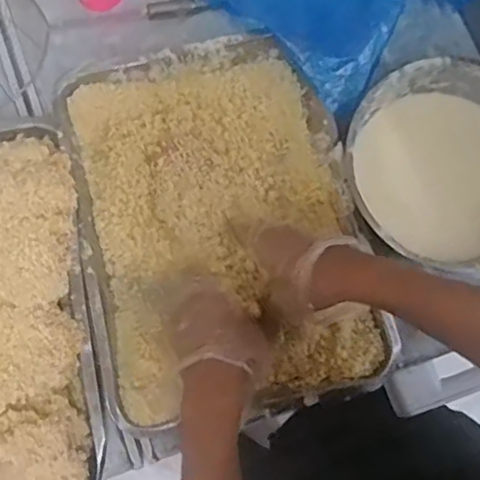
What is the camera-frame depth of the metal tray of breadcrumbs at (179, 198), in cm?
62.3
